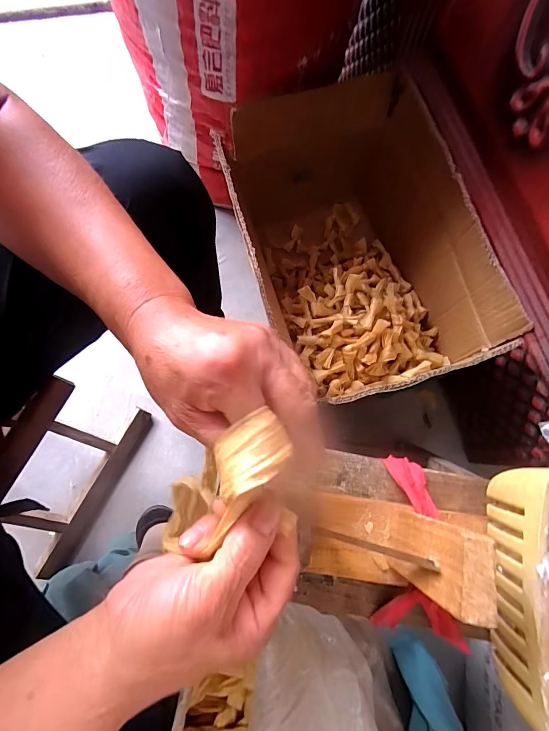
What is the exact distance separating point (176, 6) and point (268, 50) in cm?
12.5

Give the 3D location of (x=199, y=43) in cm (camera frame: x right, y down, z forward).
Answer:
(-10.0, -43.2, 46.0)

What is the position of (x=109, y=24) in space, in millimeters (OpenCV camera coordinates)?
(-424, -877, 883)

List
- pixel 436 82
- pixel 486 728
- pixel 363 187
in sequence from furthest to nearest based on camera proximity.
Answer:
pixel 363 187, pixel 436 82, pixel 486 728

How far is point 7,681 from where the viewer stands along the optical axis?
0.184 metres

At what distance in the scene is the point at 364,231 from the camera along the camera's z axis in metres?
0.753

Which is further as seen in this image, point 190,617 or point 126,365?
point 126,365

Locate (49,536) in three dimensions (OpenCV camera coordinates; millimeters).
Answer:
(-392, 298, 600)

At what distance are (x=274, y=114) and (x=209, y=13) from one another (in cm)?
13.9

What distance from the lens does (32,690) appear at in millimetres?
174

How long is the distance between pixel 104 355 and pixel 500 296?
0.665 m

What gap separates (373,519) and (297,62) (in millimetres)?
615

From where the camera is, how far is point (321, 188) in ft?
2.223

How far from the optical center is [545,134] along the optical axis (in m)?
0.351

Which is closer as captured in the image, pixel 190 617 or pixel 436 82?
pixel 190 617

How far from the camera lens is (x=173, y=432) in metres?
0.663

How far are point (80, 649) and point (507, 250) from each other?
23.06 inches

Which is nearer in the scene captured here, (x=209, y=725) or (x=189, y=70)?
(x=209, y=725)

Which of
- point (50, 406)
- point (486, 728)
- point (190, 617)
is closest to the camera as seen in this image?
point (190, 617)

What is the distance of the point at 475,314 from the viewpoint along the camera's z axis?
20.07 inches

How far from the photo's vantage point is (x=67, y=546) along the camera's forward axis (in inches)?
22.89

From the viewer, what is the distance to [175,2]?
421mm

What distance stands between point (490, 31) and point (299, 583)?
0.700 m
